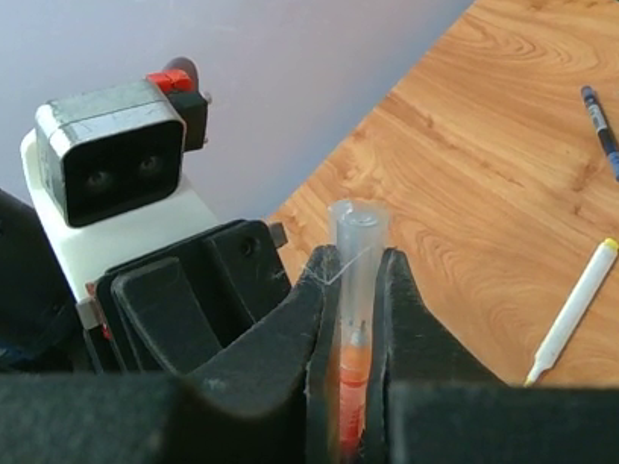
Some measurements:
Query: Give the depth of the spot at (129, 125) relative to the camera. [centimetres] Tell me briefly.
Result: Estimated at 21.4 centimeters.
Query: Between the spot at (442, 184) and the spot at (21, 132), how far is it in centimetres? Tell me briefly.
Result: Roughly 41.6 centimeters.
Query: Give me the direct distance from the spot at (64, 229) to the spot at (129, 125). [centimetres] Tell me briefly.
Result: My estimate is 4.6 centimeters.
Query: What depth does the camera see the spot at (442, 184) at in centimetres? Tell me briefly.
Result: Roughly 57.5 centimeters.
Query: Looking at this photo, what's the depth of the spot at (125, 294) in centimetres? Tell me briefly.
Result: Approximately 21.6 centimeters.
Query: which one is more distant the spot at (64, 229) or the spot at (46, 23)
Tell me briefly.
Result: The spot at (46, 23) is more distant.
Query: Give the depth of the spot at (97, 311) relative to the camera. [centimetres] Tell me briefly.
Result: It's about 22.8 centimeters away.
